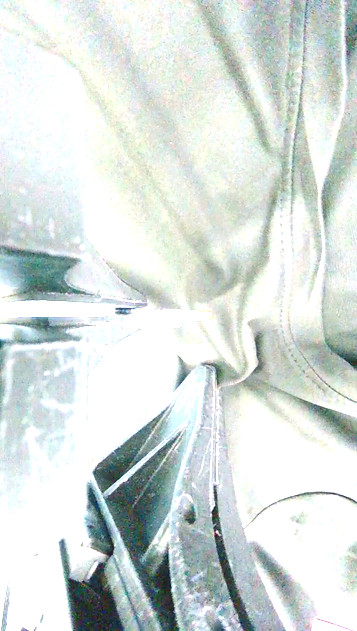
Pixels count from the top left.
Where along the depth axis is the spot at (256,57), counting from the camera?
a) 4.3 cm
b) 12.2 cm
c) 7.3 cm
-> b
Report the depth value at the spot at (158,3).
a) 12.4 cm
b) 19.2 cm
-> a
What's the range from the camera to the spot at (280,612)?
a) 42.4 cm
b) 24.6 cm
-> b
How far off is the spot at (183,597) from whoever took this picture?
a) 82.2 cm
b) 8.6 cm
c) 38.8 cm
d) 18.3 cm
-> b
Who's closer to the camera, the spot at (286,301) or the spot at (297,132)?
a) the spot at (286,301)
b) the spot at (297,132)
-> b
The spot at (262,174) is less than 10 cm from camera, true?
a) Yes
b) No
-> b
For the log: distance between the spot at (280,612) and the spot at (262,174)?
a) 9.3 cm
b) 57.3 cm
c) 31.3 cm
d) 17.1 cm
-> c
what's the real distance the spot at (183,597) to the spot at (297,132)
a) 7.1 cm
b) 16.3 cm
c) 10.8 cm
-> b
